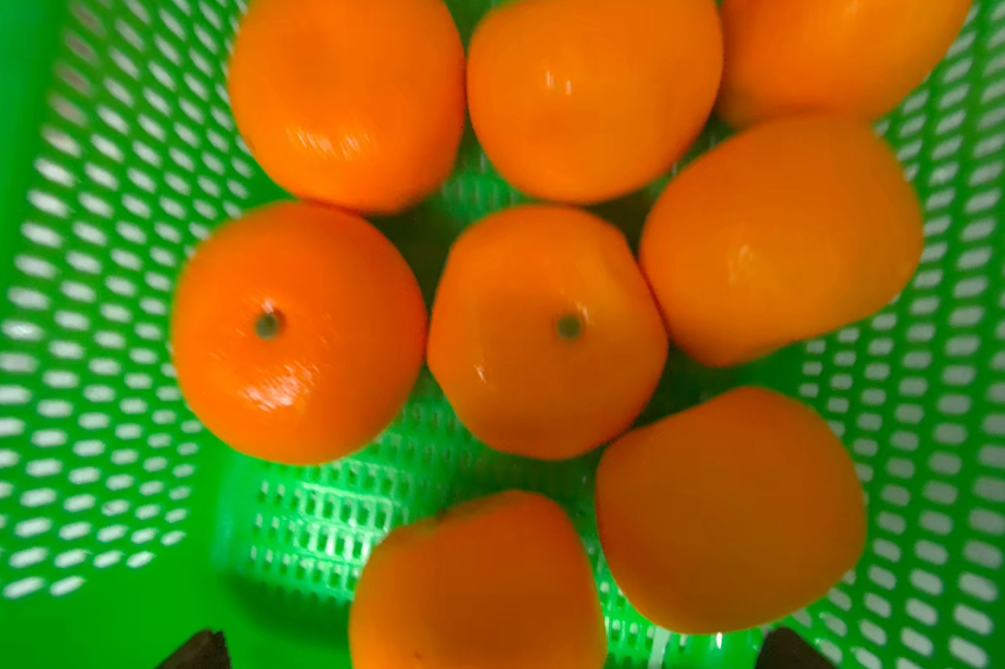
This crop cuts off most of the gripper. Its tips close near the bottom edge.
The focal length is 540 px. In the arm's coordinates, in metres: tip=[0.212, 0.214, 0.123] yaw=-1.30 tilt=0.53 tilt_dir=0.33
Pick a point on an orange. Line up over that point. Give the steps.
Orange: at (478, 647)
Going straight down, the gripper lands at: (503, 566)
Offset right in the picture ~ -0.006 m
Offset up in the picture ~ -0.017 m
Picture right, in the arm's axes = (cos(yaw), sin(yaw)) = (cos(-1.30), sin(-1.30)) = (0.267, -0.964)
Picture up, in the arm's axes = (-sin(yaw), cos(yaw)) = (0.964, 0.267)
Move = offset right * picture right + offset up * picture up = -0.006 * (0.267, -0.964) + (-0.017) * (0.964, 0.267) = (-0.018, 0.001) m
New position = tip + move = (0.212, 0.214) + (-0.018, 0.001) = (0.194, 0.215) m
Distance to move = sqrt((-0.018)**2 + 0.001**2) = 0.018 m
Lined up before the move (within 0.02 m)? 0.018 < 0.02, so yes
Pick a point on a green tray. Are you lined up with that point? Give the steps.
Green tray: at (48, 528)
Going straight down, the gripper lands at: (503, 566)
Offset right in the picture ~ -0.121 m
Offset up in the picture ~ 0.010 m
Picture right, in the arm's axes = (cos(yaw), sin(yaw)) = (cos(-1.30), sin(-1.30)) = (0.267, -0.964)
Picture up, in the arm's axes = (-sin(yaw), cos(yaw)) = (0.964, 0.267)
Move = offset right * picture right + offset up * picture up = -0.121 * (0.267, -0.964) + 0.010 * (0.964, 0.267) = (-0.023, 0.119) m
New position = tip + move = (0.212, 0.214) + (-0.023, 0.119) = (0.189, 0.333) m
Distance to move = sqrt((-0.023)**2 + 0.119**2) = 0.121 m
Lined up (within 0.02 m)? 0.121 >= 0.02, so no
